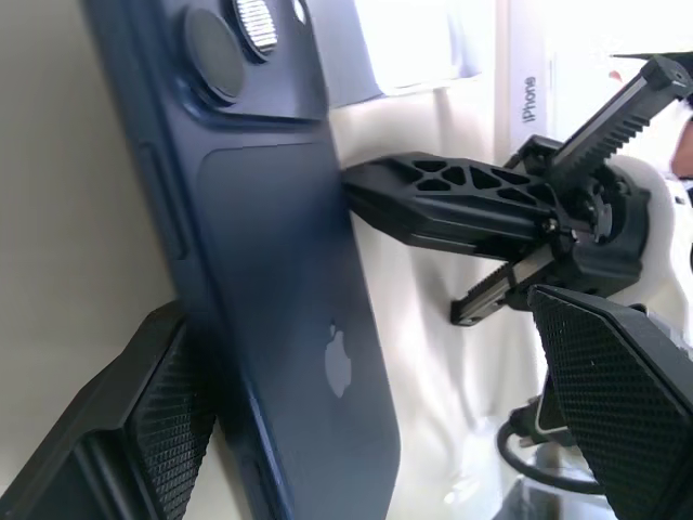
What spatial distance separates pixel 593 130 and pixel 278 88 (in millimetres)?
105

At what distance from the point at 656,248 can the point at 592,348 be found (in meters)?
0.10

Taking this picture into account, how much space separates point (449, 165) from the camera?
136 mm

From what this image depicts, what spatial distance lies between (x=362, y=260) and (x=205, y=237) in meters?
0.08

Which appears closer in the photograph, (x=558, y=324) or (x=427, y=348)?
(x=558, y=324)

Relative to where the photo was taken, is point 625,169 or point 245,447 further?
point 625,169

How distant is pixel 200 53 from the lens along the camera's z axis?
7.2cm

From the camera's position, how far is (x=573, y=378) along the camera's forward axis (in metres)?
0.08

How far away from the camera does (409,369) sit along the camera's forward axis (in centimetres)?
18.3

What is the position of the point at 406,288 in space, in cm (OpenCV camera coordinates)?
(2.5, 1.0, 17.9)

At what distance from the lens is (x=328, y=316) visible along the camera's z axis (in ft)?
0.38

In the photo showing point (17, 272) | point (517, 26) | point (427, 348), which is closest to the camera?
point (17, 272)

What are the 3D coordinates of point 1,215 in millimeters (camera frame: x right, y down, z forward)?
(-57, -8, 70)

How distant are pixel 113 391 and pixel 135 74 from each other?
48mm

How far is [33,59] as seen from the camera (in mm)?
71

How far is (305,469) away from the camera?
0.08 meters

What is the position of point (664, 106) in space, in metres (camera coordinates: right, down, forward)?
(0.098, -0.049, 0.129)

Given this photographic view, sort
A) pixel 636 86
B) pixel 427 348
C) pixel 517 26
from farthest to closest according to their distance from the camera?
pixel 517 26 → pixel 427 348 → pixel 636 86

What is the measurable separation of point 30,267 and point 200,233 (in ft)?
0.10

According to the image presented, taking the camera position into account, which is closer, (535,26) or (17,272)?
(17,272)

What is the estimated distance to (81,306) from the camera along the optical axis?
0.250 feet

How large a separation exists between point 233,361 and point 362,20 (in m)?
0.10

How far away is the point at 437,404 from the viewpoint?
0.20m
